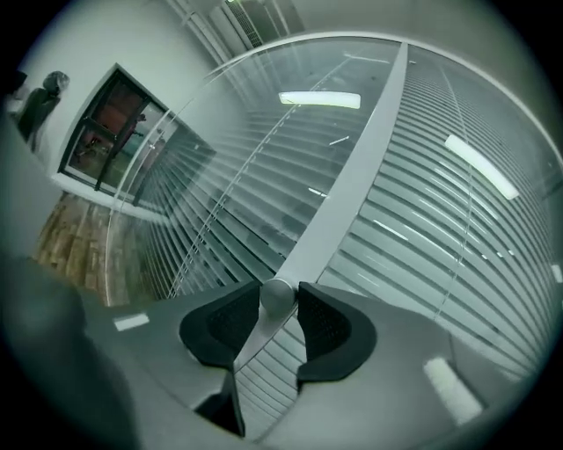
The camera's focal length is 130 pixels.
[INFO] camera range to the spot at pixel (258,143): 8.7 inches.
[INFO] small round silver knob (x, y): (276,297)
